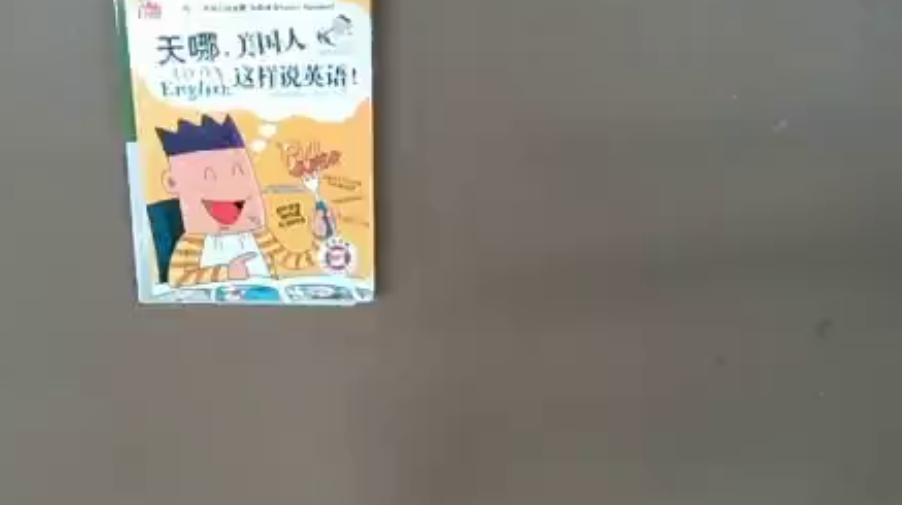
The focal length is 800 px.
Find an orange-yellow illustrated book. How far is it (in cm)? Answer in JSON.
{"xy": [250, 75], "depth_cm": 56.8}
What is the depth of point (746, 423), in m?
0.671
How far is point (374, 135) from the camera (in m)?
0.607
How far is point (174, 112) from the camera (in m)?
0.576
